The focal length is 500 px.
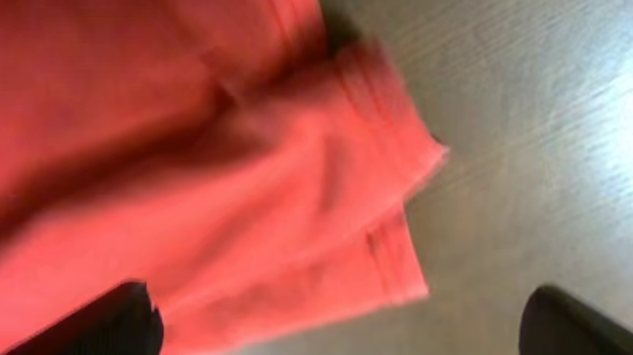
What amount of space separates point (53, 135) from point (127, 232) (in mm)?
43

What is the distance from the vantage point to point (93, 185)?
0.591 ft

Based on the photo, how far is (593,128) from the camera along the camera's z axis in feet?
0.567

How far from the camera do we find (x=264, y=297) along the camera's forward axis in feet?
0.657

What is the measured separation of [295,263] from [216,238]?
0.031 meters

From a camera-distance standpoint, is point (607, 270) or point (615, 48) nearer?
point (615, 48)

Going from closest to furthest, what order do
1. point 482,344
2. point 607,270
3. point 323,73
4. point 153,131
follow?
point 323,73 < point 153,131 < point 607,270 < point 482,344

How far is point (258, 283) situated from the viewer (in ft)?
0.646

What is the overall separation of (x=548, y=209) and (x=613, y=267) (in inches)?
1.61

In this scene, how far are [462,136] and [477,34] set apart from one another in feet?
0.118

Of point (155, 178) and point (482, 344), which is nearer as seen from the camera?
point (155, 178)

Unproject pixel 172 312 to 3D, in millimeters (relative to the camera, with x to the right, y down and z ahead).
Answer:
(-58, 55, 206)

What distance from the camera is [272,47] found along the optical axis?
163 millimetres

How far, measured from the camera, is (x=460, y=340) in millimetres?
220

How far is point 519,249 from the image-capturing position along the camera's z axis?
0.647 feet

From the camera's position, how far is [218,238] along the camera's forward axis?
0.185 meters

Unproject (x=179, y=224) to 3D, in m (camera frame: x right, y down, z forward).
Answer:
(-0.048, 0.017, 0.181)

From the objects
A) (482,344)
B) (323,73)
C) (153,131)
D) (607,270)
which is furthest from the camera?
(482,344)

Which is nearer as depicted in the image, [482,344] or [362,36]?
[362,36]

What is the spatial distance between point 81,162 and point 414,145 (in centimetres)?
11.8

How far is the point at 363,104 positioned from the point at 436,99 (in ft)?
0.114

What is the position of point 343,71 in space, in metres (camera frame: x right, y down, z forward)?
(0.008, -0.032, 0.152)

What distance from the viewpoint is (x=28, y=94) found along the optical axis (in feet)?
0.580
